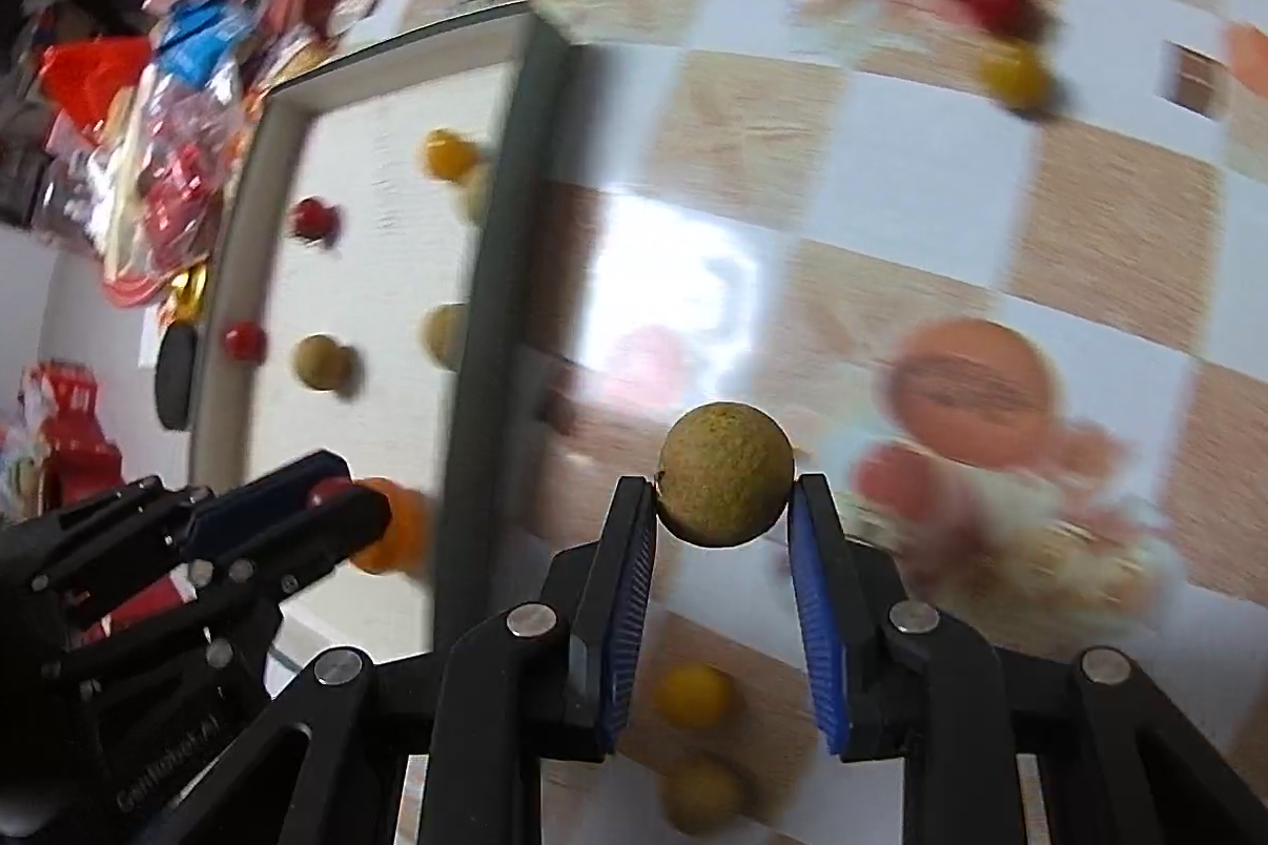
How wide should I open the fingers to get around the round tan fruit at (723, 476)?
1.0 inches

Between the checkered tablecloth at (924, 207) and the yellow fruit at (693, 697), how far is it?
6.6 inches

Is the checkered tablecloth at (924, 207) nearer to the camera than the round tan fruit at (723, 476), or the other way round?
the round tan fruit

